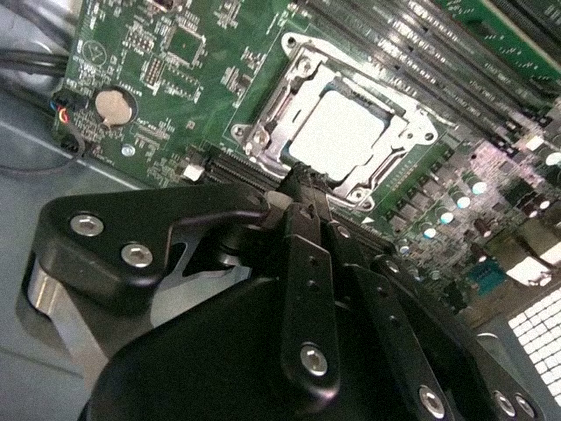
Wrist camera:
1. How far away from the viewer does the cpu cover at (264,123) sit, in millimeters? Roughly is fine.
193
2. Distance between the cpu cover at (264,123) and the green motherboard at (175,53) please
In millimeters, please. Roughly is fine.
58
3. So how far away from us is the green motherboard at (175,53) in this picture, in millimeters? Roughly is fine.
179
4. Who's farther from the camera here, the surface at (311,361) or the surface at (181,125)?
surface at (181,125)
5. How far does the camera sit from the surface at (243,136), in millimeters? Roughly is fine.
201
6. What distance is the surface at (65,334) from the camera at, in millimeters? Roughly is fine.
69
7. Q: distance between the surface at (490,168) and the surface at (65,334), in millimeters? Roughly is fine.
226
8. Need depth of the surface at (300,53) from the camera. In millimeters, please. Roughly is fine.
172
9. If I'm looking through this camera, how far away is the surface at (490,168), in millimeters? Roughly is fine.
209
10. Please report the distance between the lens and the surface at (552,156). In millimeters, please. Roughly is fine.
193
